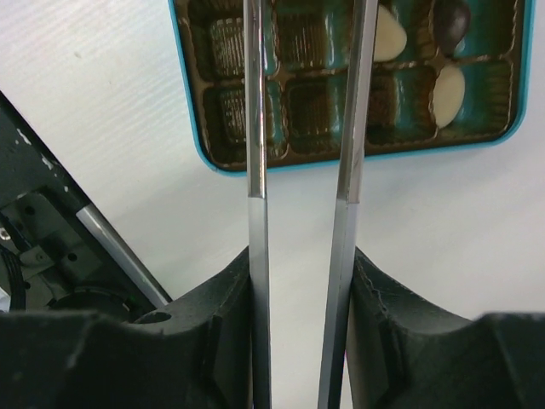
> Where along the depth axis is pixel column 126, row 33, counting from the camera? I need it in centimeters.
Approximately 23.1 centimeters.
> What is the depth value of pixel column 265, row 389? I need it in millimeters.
Approximately 111 millimeters.
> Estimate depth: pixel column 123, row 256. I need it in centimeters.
Approximately 27.6 centimeters.
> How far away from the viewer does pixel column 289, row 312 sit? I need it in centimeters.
Approximately 29.5 centimeters.
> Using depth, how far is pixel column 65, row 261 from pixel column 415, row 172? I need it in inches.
Approximately 10.1 inches.
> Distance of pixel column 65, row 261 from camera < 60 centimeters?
Yes.
